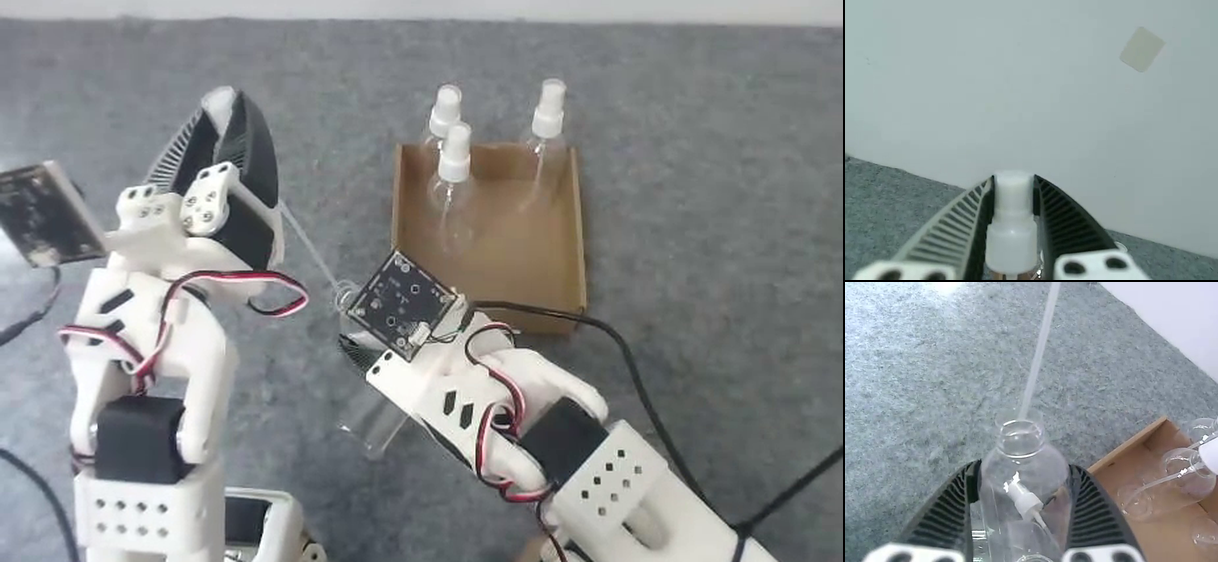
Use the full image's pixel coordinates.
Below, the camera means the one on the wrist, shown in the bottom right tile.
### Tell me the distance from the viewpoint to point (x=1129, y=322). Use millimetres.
The camera is 419 mm from point (x=1129, y=322).

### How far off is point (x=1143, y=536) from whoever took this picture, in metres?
The depth is 0.272 m.

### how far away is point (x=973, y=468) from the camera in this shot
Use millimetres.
Estimated at 119 mm.

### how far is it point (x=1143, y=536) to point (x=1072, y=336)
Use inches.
Around 10.8 in.

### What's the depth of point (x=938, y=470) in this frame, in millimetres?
Approximately 253 mm.

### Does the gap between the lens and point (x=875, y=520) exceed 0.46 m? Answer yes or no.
no

